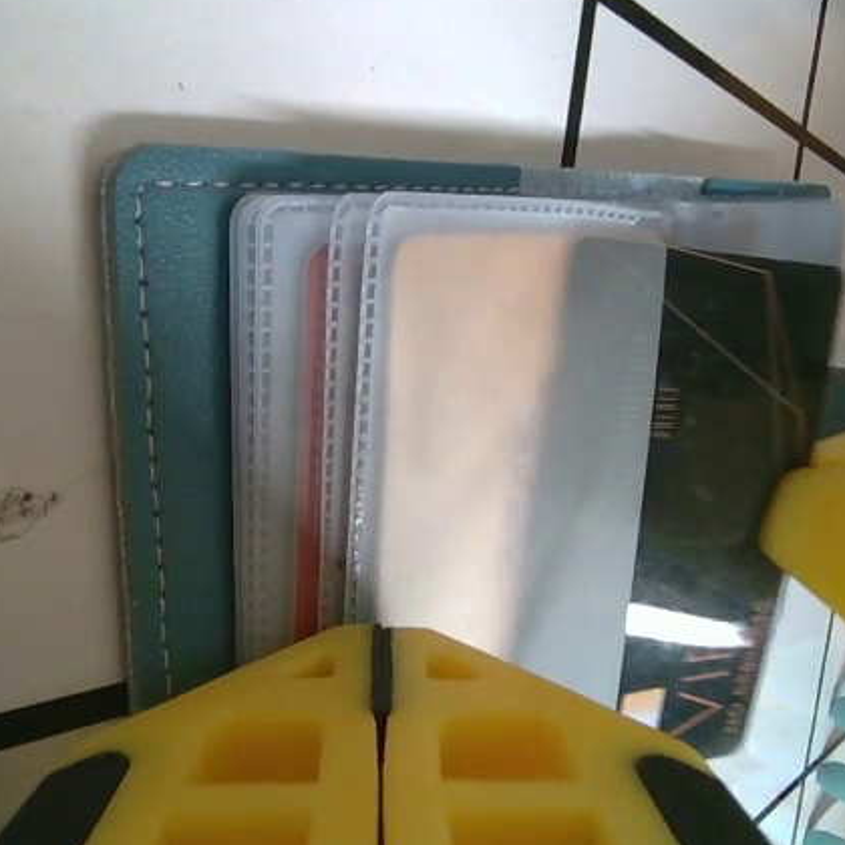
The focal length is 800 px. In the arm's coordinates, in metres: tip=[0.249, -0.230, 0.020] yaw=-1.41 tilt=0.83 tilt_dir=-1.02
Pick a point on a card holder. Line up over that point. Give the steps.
Card holder: pixel (184, 413)
Spot straight below the gripper: (311, 629)
Offset right in the picture ≈ -0.021 m
Offset up in the picture ≈ 0.033 m
Picture right, in the arm's axes = (cos(yaw), sin(yaw)) = (cos(-1.41), sin(-1.41)) = (0.160, -0.987)
Picture up, in the arm's axes = (-sin(yaw), cos(yaw)) = (0.987, 0.160)
Move = offset right × picture right + offset up × picture up = -0.021 × (0.160, -0.987) + 0.033 × (0.987, 0.160) = (0.029, 0.026) m
Goal = tip + move = (0.249, -0.230) + (0.029, 0.026) = (0.278, -0.204) m
Distance to move = √(0.029² + 0.026²) = 0.039 m
Lined up before moving (within 0.02 m)? 0.039 ≥ 0.02, so no
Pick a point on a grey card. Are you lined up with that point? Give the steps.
Grey card: pixel (516, 433)
Spot straight below the gripper: (311, 629)
Offset right in the picture ≈ 0.018 m
Offset up in the picture ≈ 0.026 m
Picture right, in the arm's axes = (cos(yaw), sin(yaw)) = (cos(-1.41), sin(-1.41)) = (0.160, -0.987)
Picture up, in the arm's axes = (-sin(yaw), cos(yaw)) = (0.987, 0.160)
Move = offset right × picture right + offset up × picture up = 0.018 × (0.160, -0.987) + 0.026 × (0.987, 0.160) = (0.029, -0.014) m
Goal = tip + move = (0.249, -0.230) + (0.029, -0.014) = (0.278, -0.244) m
Distance to move = √(0.029² + (-0.014)²) = 0.032 m
Lined up (within 0.02 m)? 0.032 ≥ 0.02, so no
